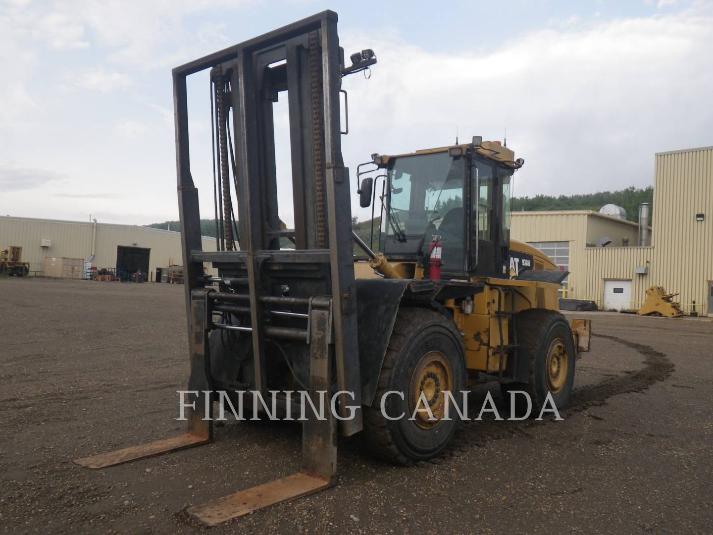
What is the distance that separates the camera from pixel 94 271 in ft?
144

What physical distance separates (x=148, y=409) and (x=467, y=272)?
3.63 meters

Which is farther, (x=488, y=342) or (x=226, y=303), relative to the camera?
(x=488, y=342)

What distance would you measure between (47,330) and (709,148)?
2879 cm

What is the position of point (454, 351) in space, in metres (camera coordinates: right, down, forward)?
(0.85, 0.72, 5.19)

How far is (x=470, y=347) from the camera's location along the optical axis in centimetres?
607

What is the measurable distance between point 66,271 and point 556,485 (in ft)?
145

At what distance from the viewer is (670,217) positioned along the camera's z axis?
97.7 ft

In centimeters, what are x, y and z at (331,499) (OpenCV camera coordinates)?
(-17, 154, 399)

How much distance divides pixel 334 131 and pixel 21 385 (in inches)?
222

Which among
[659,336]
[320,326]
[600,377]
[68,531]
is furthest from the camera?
[659,336]

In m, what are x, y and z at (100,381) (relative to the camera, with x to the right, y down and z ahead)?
(-3.32, 1.48, 7.83)

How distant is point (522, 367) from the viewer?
6570 mm

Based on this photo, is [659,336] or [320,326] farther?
[659,336]

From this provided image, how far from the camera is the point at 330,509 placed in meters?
3.84

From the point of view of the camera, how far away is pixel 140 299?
80.2 feet

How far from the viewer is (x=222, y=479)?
4305 millimetres

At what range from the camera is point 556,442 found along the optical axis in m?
5.64

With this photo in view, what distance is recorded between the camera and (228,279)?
5.03 metres

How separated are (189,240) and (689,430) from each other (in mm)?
5323

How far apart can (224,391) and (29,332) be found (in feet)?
30.0

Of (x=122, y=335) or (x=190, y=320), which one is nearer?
(x=190, y=320)

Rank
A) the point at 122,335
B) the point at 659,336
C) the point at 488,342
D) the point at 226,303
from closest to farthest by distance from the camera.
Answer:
1. the point at 226,303
2. the point at 488,342
3. the point at 122,335
4. the point at 659,336
